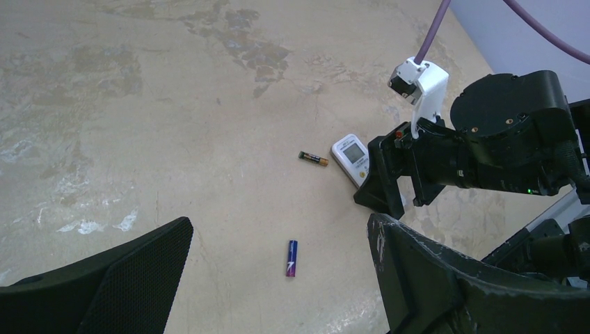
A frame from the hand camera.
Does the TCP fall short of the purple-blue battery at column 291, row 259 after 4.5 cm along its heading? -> Yes
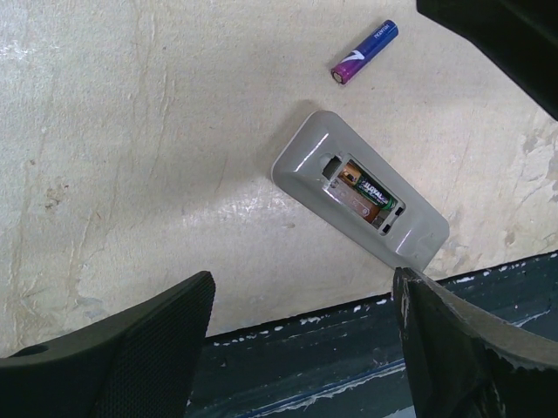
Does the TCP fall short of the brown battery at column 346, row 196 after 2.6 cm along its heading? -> Yes
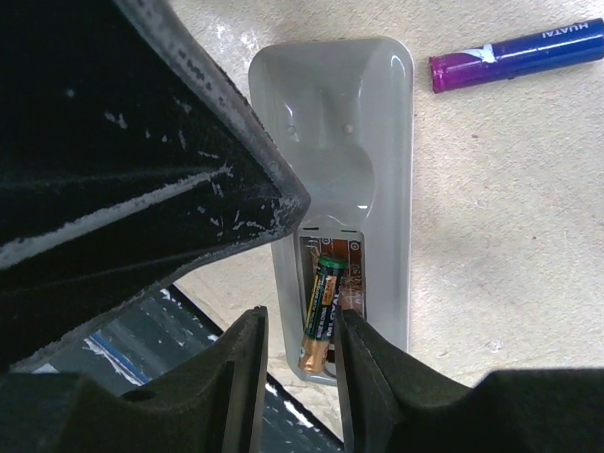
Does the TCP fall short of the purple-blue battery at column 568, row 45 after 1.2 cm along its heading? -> Yes
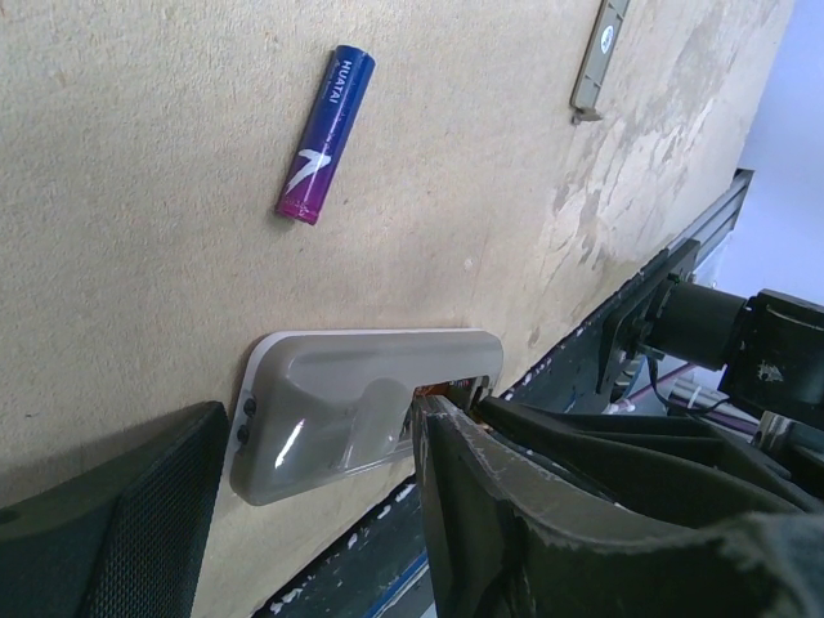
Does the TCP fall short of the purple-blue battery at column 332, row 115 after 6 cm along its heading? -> No
